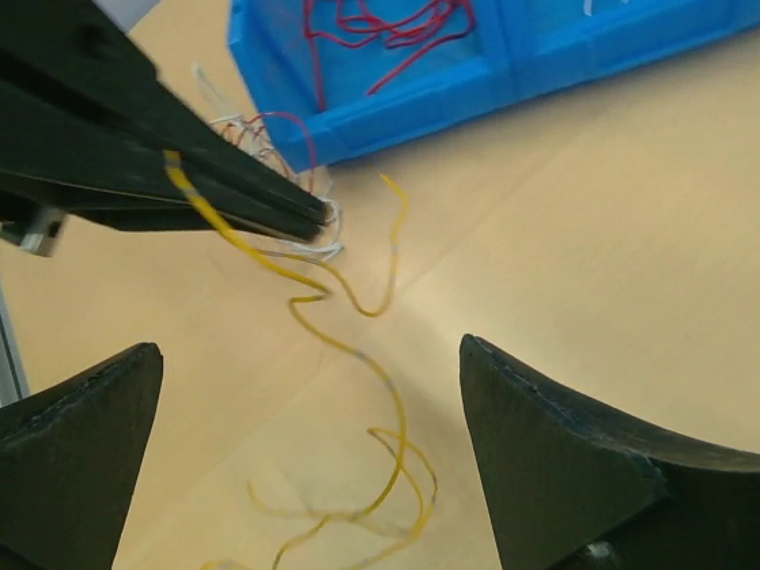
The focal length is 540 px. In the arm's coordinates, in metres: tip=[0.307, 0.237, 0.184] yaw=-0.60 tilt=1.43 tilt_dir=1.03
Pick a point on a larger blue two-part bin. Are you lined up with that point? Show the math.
Larger blue two-part bin: pixel (534, 45)
Spot straight below the gripper: (444, 465)
Error right in the image ≈ 0.090 m
Error up in the image ≈ 0.197 m
Image right, in the arm's axes = (cos(yaw), sin(yaw)) = (cos(-0.60), sin(-0.60)) = (0.825, -0.565)
Image up, in the arm's axes = (-sin(yaw), cos(yaw)) = (0.565, 0.825)
Move = error right * image right + error up * image up = 0.090 * (0.825, -0.565) + 0.197 * (0.565, 0.825) = (0.186, 0.112) m
Target = tip + move = (0.307, 0.237) + (0.186, 0.112) = (0.493, 0.349) m
Length of the move = sqrt(0.186^2 + 0.112^2) = 0.217 m
Lined up (within 0.02 m)? 0.217 >= 0.02, so no
